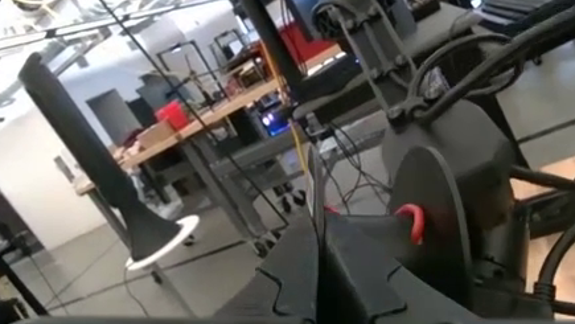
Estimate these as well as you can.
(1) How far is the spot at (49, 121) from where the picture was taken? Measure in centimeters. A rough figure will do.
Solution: 178 cm
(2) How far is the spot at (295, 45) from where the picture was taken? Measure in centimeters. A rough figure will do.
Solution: 114 cm
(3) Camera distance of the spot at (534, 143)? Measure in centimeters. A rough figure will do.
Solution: 238 cm
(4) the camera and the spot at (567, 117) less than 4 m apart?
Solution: yep
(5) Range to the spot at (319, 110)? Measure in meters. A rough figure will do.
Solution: 1.00 m
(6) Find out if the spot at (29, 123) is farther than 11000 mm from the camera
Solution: nope
